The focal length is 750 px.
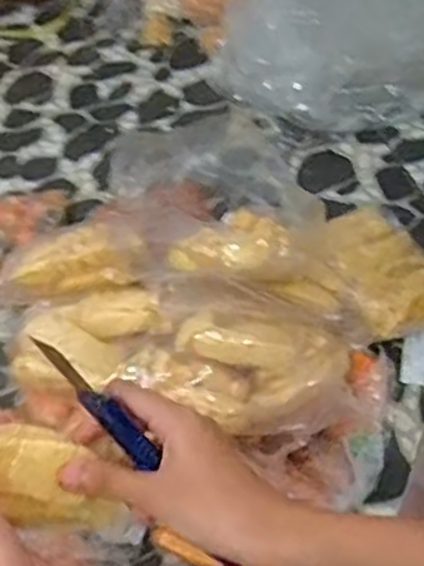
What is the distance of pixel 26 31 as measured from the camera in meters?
1.326

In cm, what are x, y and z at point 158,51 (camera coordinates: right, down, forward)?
(-9.1, -38.9, 123.6)

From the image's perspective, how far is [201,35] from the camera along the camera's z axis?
1237 mm

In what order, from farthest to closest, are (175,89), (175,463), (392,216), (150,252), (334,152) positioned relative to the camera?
(175,89)
(334,152)
(392,216)
(150,252)
(175,463)

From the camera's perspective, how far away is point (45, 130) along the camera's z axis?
1.188 m

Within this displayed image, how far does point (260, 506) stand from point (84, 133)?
35.30 inches

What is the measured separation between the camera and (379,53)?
1039 mm

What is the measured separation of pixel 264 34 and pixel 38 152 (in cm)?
39.2

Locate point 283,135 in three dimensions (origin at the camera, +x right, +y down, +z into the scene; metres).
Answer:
(0.106, -0.218, 1.088)

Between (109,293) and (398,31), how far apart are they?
22.39 inches

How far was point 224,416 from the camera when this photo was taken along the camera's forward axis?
75.1 cm

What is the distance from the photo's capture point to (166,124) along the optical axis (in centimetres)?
115.7

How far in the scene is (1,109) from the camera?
1.228 m

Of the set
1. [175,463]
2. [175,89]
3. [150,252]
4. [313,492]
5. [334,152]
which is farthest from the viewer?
[175,89]

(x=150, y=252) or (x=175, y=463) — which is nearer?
(x=175, y=463)

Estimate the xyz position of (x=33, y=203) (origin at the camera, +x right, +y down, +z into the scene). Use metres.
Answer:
(-0.244, -0.110, 1.033)

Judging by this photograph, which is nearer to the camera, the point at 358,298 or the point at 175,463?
the point at 175,463

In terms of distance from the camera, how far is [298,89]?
105.7 cm

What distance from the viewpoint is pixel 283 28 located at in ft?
3.442

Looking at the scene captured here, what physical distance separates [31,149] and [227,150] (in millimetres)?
306

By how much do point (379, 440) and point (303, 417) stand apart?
97mm

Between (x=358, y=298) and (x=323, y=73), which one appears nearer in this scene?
(x=358, y=298)

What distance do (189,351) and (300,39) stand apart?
0.511 metres
